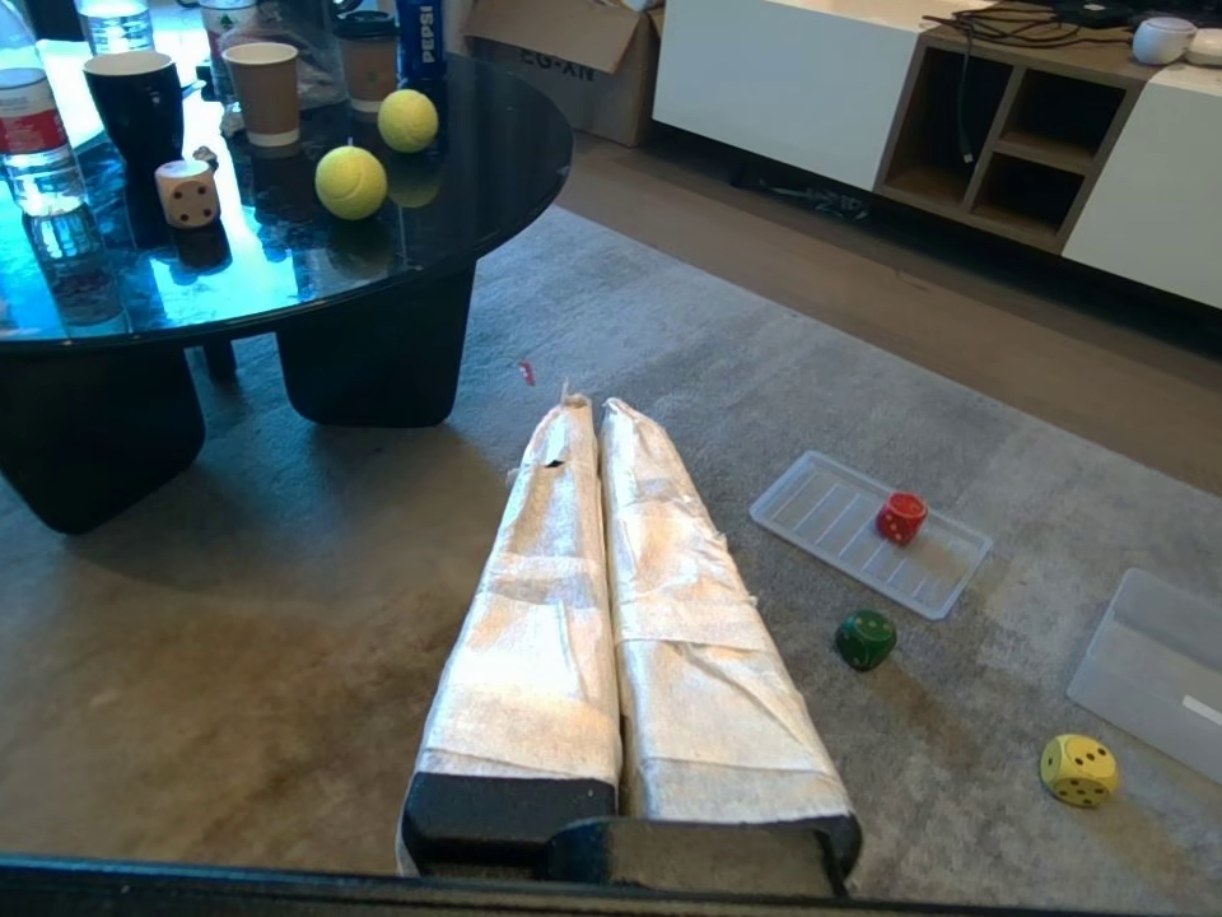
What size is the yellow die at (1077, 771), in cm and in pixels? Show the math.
Real size ≈ 6.6 cm
Endpoints: (1055, 794), (1103, 746)
Size in pixels = √((1103 - 1055)² + (794 - 746)²) = 68 px
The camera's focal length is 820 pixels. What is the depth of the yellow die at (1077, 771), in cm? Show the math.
Distance = focal length · real size / size in pixels = 820 · 6.6 / 68 = 79.6 cm
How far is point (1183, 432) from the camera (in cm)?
128.7
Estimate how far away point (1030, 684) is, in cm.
91.8
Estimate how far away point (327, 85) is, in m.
1.015
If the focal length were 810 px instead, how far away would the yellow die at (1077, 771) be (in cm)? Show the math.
Distance = focal length · real size / size in pixels = 810 · 6.6 / 68 = 78.6 cm
